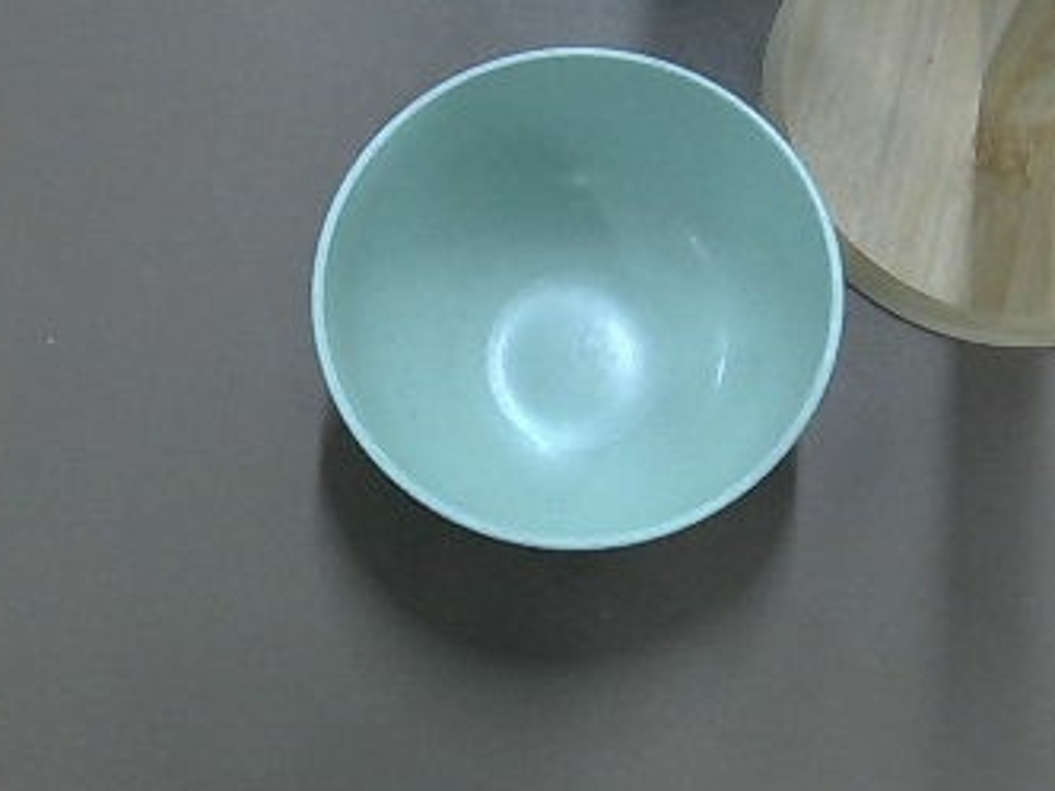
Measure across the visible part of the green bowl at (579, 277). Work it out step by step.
True size ≈ 13.3 cm
Edge pixels: (313, 298), (840, 298)
Size in pixels = 840 − 313 = 527 px
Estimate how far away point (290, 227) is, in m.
0.436
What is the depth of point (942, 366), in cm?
42.4
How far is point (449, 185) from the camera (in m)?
0.398
